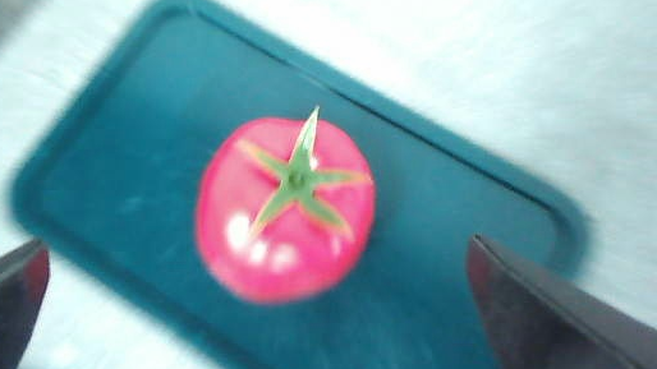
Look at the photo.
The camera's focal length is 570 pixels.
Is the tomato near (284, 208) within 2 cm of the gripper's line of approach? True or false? False.
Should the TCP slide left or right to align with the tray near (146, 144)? Left for the tray near (146, 144).
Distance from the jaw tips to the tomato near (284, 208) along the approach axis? The tomato near (284, 208) is 9.5 cm ahead.
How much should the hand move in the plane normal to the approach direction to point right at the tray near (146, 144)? The alignment correction needed for the tray near (146, 144) in the gripper's frame is 6.0 cm to the left and 5.3 cm down.
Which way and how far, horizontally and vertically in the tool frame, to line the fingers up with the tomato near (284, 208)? Go 1.0 cm to the right and 4.4 cm down.
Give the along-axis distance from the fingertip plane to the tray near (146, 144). Around 17.6 cm to go.
